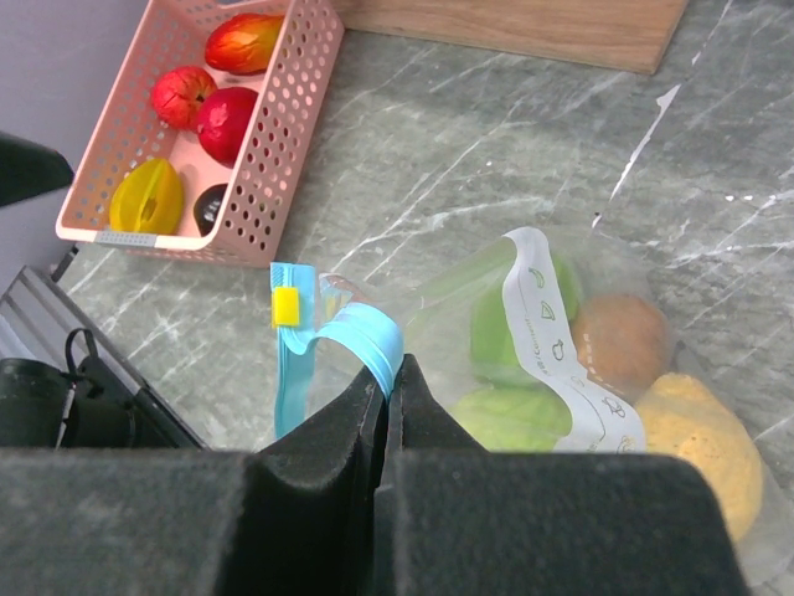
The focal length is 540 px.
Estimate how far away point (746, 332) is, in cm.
32.3
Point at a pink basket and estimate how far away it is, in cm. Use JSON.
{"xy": [132, 139], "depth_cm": 55.6}
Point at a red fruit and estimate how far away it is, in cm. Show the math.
Location: (223, 118)
Edges: (211, 157), (234, 87)
Apparent span = sqrt((234 - 211)**2 + (157 - 87)**2) = 74 px
Real span ~ 6.6 cm
Depth = focal length * real span / apparent span = 540 * 6.6 / 74 = 48.2 cm
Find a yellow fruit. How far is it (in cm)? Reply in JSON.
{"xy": [695, 431], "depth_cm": 26.7}
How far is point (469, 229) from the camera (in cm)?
42.2
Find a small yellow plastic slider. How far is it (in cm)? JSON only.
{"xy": [285, 294], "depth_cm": 19.4}
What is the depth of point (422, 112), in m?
0.477
